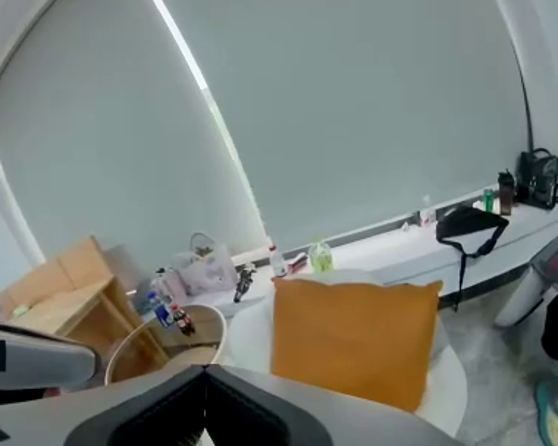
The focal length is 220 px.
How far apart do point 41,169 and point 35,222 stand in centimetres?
45.3

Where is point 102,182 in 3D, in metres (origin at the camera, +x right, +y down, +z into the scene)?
(-1.002, -0.275, 1.030)

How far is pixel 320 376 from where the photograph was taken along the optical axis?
1.950 ft

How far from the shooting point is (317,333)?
25.20 inches

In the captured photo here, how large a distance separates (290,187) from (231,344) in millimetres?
731

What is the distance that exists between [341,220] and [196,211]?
0.751 meters

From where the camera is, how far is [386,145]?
1013 millimetres

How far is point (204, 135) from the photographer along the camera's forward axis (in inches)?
40.55

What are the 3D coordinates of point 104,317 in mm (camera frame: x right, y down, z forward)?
(-1039, 569, 997)

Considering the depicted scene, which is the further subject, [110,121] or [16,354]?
[110,121]

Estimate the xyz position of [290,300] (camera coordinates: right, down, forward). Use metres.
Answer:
(0.044, 0.257, 0.735)

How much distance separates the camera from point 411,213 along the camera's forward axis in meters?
1.150

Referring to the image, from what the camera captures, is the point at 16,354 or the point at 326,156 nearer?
the point at 16,354

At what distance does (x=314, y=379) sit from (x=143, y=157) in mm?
1253

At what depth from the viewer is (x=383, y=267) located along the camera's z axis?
3.239 ft

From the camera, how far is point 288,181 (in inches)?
41.49

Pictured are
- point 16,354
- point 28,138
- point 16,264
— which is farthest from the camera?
point 16,264

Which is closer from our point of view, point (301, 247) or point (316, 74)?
point (316, 74)

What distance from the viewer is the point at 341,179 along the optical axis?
1060 millimetres

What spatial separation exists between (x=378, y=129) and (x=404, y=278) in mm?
662

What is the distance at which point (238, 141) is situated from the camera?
99.0 cm

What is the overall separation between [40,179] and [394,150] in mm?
2095

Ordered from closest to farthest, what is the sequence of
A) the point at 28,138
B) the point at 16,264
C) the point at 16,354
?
the point at 16,354, the point at 28,138, the point at 16,264
